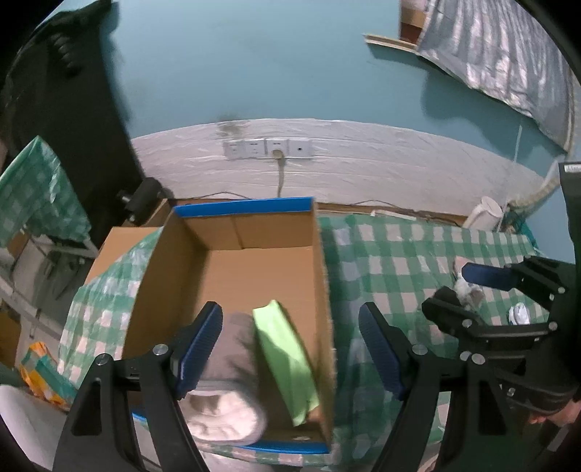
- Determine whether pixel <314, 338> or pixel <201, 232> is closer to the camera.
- Of pixel <314, 338> and pixel <201, 232>, the one in front from the camera's view is pixel <314, 338>.
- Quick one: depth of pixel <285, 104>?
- Looking through the camera, pixel <285, 104> is about 640 millimeters away.
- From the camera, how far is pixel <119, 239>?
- The estimated depth of pixel <119, 239> from the camera is 417 millimeters.
